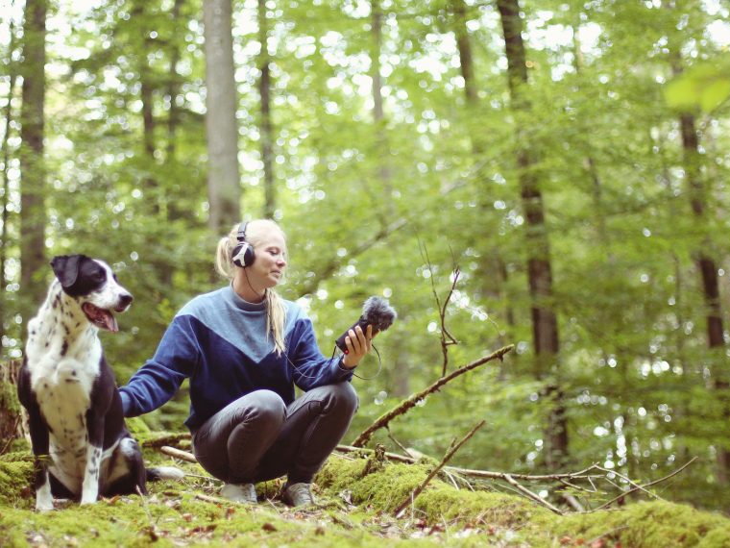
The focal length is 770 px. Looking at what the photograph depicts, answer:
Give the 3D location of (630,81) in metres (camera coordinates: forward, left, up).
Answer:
(8.68, -2.92, 2.12)

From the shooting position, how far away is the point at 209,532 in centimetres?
340

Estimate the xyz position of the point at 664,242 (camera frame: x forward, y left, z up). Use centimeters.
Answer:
(957, -362, 38)

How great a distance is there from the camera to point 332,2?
9.42 m

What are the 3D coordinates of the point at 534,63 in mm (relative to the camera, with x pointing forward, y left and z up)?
(10149, -2192, 2723)

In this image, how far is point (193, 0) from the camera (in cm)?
1405

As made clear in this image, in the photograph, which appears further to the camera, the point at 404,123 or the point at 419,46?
the point at 404,123

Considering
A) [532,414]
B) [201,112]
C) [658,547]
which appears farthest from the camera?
[201,112]

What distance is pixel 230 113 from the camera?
8810 millimetres

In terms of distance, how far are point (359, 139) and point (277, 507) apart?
6.21 metres

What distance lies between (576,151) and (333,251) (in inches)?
114

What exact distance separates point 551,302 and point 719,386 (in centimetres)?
291

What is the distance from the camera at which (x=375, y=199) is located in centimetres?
940

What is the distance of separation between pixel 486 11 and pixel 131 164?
20.4 feet

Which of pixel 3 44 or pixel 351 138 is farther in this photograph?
pixel 3 44

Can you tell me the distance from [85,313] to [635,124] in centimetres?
687

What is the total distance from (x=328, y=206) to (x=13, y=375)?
4.88m

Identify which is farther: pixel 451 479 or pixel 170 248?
pixel 170 248

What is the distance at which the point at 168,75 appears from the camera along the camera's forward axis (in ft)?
45.4

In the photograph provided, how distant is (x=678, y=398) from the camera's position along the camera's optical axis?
8.95 m

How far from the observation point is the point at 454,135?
9839 mm

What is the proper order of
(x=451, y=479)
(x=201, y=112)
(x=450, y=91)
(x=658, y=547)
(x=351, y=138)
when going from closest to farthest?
(x=658, y=547) → (x=451, y=479) → (x=351, y=138) → (x=450, y=91) → (x=201, y=112)

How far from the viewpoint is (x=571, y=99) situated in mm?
8255
